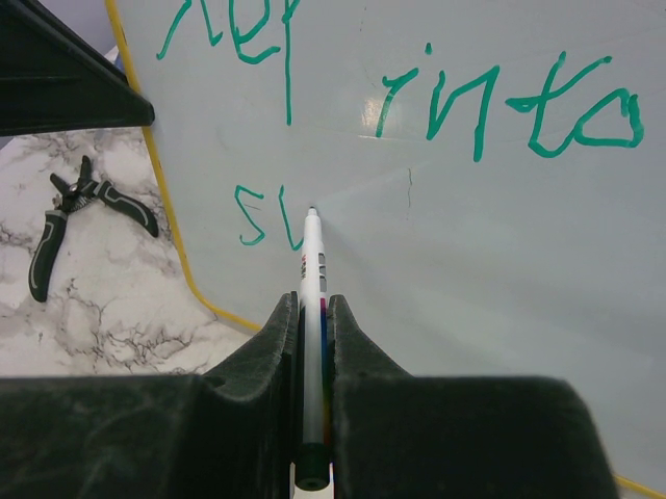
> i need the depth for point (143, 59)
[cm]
About 19.7 cm from the camera.
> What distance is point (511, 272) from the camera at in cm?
Looks like 17.0 cm.
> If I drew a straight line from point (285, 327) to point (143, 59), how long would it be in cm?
Around 16.3 cm.
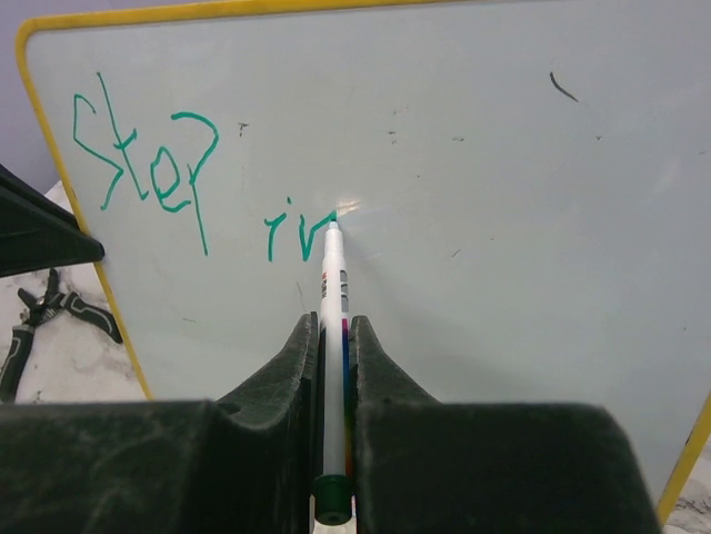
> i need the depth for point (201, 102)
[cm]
About 19.7 cm from the camera.
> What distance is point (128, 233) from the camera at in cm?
Looks like 26.0 cm.
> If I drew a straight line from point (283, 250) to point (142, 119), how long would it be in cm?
Around 9.5 cm.
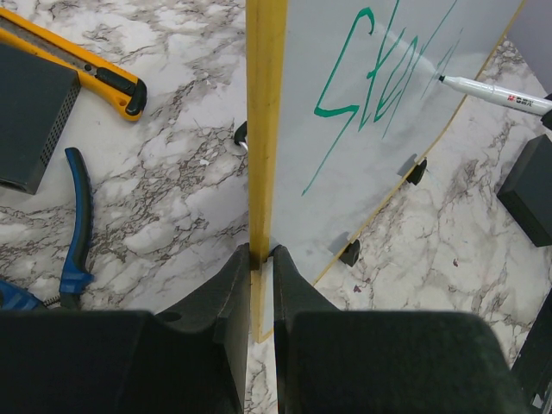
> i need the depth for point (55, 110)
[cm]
About 25.3 cm from the camera.
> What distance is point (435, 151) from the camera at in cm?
Looks like 45.0 cm.
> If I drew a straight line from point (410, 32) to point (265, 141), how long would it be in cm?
Around 7.6 cm.
